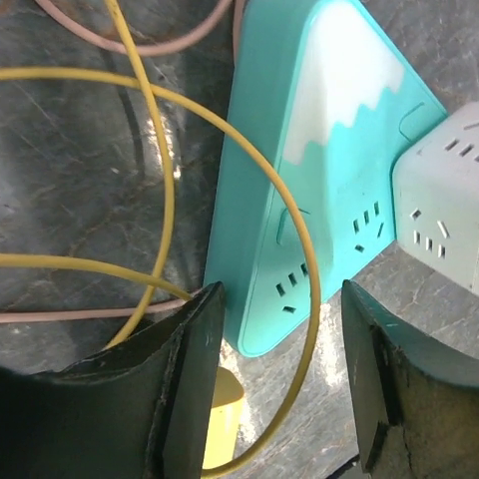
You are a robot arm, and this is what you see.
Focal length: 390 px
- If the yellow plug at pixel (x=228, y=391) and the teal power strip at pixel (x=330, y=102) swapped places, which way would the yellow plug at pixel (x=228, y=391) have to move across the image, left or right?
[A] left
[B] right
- B
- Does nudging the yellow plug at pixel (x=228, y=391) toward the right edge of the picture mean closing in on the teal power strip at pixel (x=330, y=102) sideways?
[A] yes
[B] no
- A
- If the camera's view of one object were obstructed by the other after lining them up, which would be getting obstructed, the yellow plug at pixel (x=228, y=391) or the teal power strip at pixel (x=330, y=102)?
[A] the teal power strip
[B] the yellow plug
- B
